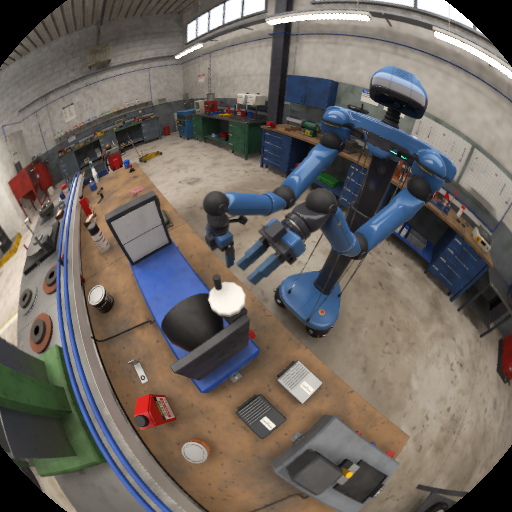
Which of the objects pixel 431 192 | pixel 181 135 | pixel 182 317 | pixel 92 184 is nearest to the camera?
pixel 182 317

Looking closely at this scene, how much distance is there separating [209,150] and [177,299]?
189.00 inches

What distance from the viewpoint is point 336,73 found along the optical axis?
75.79 inches

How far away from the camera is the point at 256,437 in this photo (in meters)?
0.429

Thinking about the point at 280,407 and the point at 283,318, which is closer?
the point at 280,407

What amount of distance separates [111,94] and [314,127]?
22.450ft

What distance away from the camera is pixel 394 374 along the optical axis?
124.1 centimetres

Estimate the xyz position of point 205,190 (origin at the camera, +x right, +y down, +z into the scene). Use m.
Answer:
(-0.840, -1.089, 2.989)

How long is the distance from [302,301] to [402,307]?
1371 millimetres

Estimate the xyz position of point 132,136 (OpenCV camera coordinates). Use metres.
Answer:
(-4.628, -4.478, 5.151)

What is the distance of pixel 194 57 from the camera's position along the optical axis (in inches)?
144.92

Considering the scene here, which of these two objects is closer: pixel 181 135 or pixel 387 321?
pixel 387 321

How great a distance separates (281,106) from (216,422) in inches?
179.06

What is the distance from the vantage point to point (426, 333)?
58.10 inches

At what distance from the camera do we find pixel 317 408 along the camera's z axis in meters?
0.496

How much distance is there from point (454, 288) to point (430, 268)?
1.707 ft

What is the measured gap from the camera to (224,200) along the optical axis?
1.639ft

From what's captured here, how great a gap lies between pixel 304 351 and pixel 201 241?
2.372ft

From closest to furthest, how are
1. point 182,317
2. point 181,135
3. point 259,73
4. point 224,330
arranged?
point 224,330
point 182,317
point 259,73
point 181,135

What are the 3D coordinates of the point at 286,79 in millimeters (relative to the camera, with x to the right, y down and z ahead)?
(600, -3470, 2605)

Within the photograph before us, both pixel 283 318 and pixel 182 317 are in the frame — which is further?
pixel 283 318

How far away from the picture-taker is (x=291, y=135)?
8.726ft

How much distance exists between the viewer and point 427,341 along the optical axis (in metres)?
1.411
